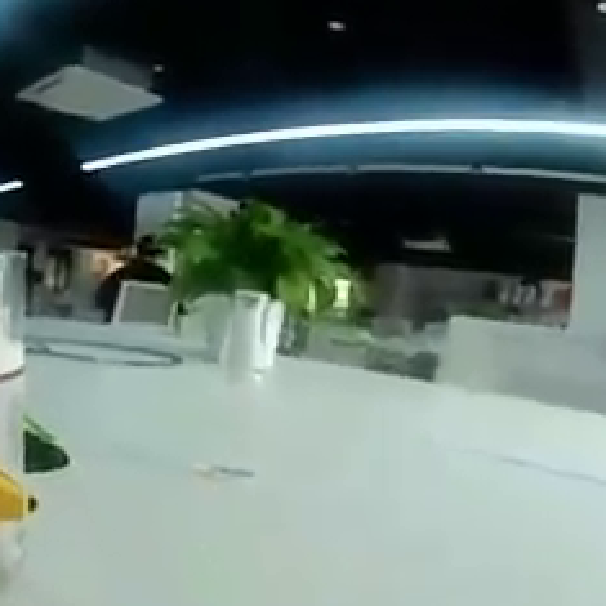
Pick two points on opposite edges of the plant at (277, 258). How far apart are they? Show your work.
Real size ≈ 35.2 cm
Opposite edges: (160, 243), (346, 267)
Size in the image = √((346 - 160)² + (267 - 243)²) = 188 px
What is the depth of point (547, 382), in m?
1.087
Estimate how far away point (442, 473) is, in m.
0.424
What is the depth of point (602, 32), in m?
2.109
